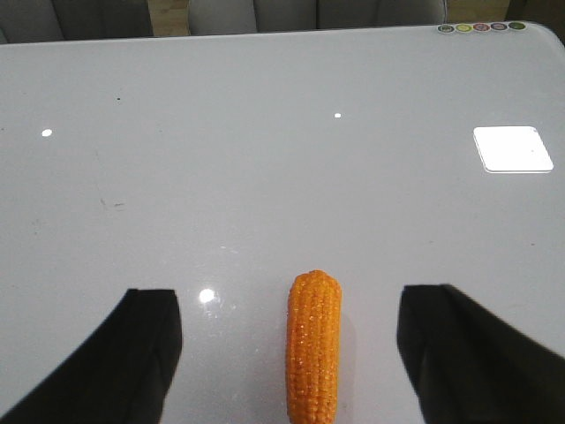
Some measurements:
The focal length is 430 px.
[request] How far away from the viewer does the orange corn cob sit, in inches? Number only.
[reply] 14
